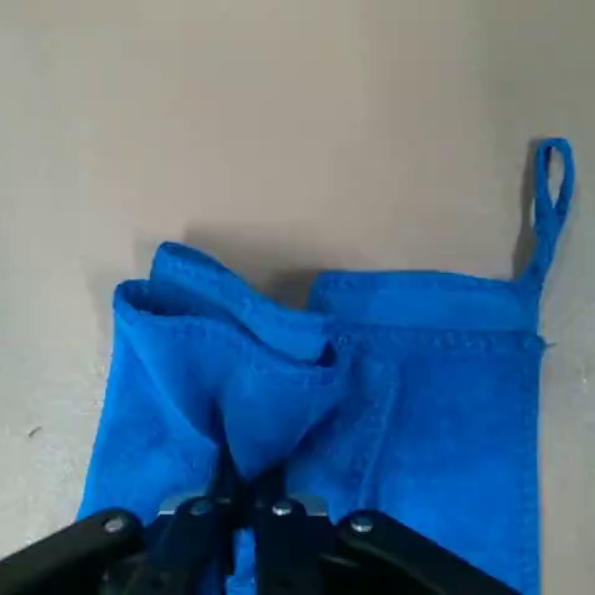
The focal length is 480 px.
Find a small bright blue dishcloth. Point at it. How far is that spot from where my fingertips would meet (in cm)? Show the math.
Where the fingertips would meet: at (254, 467), depth ~ 15.6 cm
Small bright blue dishcloth: at (393, 391), depth ~ 15.6 cm
Ahead = object depth - fingertip depth = 15.6 - 15.6 = 0.0 cm
Right of the fingertips ~ 4.5 cm
Down from the fingertips ~ -2.5 cm
Distance = sqrt(ahead**2 + right**2 + down**2) = sqrt(0.0**2 + 4.5**2 + (-2.5)**2) = 5.1 cm
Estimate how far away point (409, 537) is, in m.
0.098
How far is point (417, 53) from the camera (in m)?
0.154
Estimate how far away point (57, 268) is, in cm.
16.7
